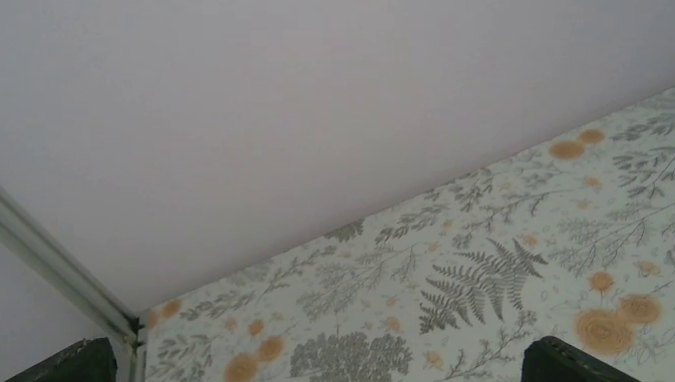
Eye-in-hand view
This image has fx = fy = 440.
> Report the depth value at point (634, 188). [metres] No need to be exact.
0.51 m from the camera.
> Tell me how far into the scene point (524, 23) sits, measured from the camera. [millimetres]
The depth is 506 mm.
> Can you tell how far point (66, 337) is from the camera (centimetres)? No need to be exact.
Somewhere near 47 cm.
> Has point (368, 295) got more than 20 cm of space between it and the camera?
Yep
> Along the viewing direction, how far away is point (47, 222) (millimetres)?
Depth: 480 mm.
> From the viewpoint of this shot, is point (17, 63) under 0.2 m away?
Nope
